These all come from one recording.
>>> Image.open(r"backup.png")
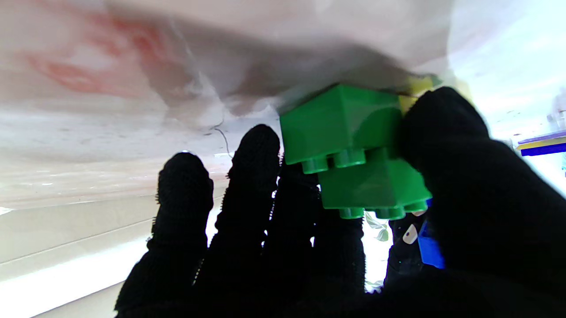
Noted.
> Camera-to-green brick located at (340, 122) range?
roughly 72 millimetres
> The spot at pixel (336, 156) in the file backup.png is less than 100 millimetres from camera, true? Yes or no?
yes
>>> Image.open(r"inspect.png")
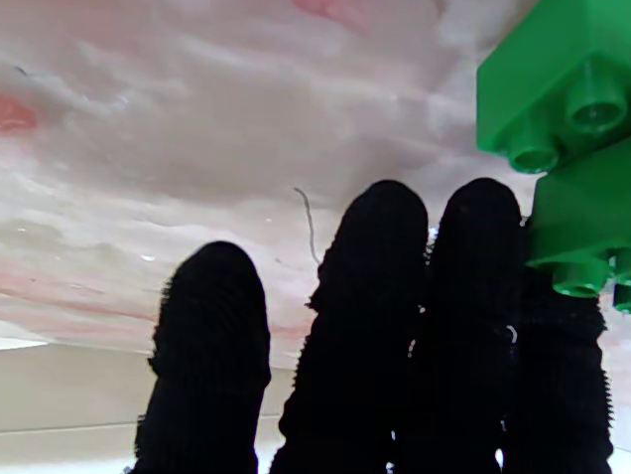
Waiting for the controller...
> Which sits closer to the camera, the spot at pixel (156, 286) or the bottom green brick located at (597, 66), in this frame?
the bottom green brick located at (597, 66)
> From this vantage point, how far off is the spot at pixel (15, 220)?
roughly 226 millimetres
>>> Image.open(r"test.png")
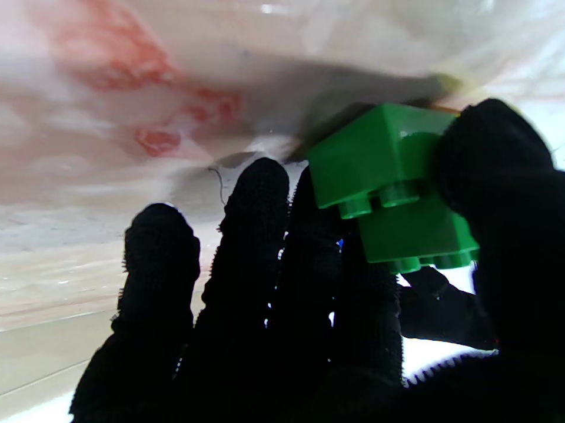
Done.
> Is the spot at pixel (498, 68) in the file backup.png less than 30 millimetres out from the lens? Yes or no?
no
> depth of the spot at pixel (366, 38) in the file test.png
roughly 62 millimetres
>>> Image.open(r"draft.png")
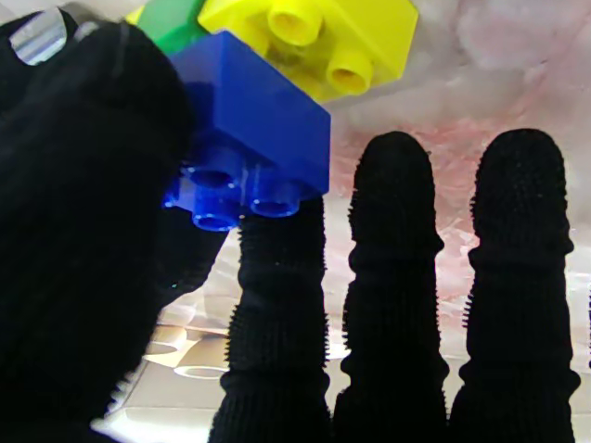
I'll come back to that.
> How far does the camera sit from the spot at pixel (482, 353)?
roughly 106 millimetres
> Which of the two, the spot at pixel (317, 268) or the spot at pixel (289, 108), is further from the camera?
the spot at pixel (317, 268)
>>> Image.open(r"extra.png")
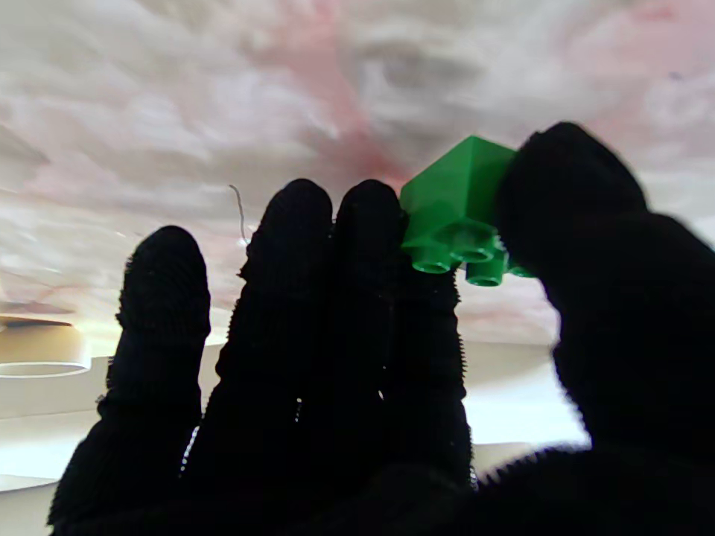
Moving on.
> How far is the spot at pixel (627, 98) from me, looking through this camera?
roughly 115 millimetres
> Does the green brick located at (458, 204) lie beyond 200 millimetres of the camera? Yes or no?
no
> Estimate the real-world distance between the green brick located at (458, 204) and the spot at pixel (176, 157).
roughly 100 millimetres
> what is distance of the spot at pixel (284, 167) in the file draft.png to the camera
roughly 106 millimetres
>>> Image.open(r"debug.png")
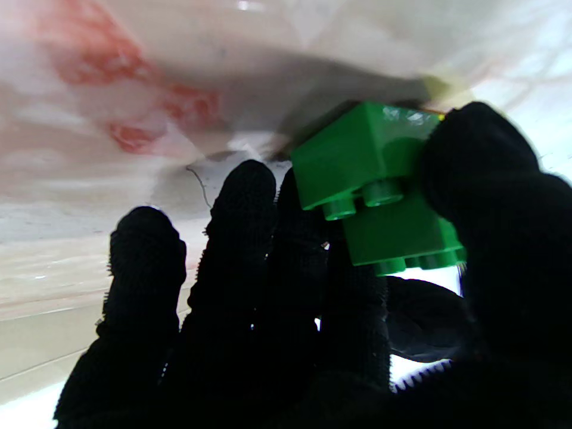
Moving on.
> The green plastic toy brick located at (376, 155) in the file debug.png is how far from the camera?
roughly 79 millimetres
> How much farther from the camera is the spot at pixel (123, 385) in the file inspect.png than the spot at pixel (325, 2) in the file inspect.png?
roughly 345 millimetres
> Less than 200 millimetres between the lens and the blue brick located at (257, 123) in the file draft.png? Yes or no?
yes
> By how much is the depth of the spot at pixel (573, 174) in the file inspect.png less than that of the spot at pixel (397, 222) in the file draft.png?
25 millimetres
